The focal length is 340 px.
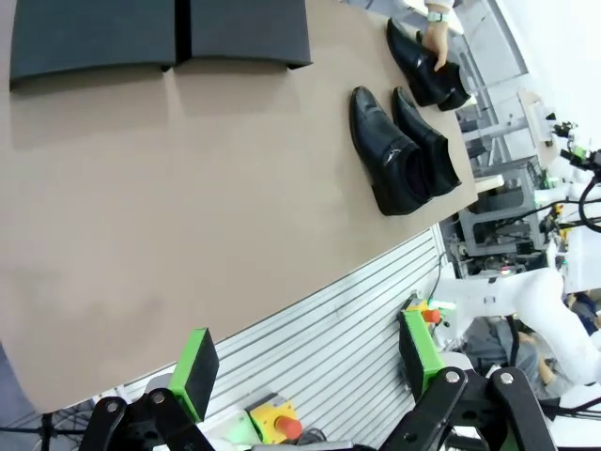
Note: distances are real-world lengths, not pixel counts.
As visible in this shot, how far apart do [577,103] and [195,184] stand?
3.985 m

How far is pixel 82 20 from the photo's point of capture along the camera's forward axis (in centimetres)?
28.1

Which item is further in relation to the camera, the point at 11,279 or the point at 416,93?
the point at 416,93

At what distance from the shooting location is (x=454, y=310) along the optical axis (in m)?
0.903

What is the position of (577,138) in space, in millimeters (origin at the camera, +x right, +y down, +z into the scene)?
(2115, -708, 1938)

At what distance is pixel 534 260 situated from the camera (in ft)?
7.199

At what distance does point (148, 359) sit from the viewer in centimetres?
37.4

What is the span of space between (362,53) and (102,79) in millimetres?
576

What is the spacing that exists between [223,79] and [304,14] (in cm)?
18.3

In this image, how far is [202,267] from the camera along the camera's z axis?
0.436 m

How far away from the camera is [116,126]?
0.381m

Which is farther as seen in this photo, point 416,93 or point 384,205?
point 416,93

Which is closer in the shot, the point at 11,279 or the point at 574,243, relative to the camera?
the point at 11,279

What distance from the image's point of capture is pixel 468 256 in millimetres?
2574

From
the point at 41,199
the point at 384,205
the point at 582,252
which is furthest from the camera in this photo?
the point at 582,252

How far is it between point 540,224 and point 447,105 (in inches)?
71.17

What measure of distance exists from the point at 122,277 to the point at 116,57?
0.862ft

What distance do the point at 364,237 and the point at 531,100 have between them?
91.16 inches

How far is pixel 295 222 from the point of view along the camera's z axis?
21.25 inches

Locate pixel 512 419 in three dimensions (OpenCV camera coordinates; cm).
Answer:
(6.0, 5.4, 7.3)

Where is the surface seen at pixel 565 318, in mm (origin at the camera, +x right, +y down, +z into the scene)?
(658, 217, 649)

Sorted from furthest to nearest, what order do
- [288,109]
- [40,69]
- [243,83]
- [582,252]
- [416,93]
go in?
[582,252]
[416,93]
[288,109]
[243,83]
[40,69]

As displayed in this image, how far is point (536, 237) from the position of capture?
2064 millimetres
